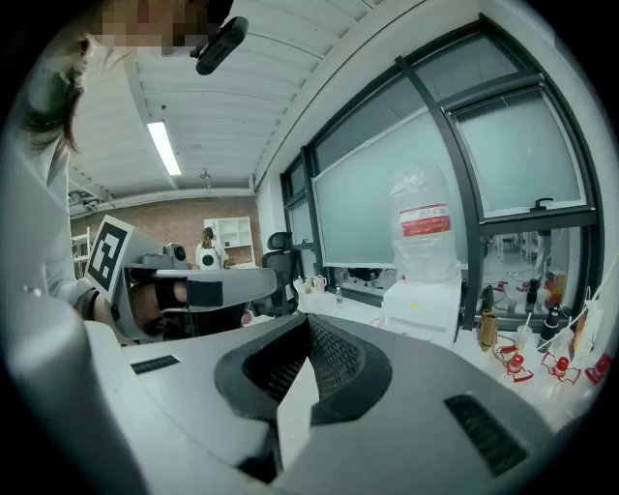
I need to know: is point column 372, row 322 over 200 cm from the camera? Nope.
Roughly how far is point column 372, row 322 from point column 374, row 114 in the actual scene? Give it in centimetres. 190 cm.
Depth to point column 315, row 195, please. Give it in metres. 2.01 m.
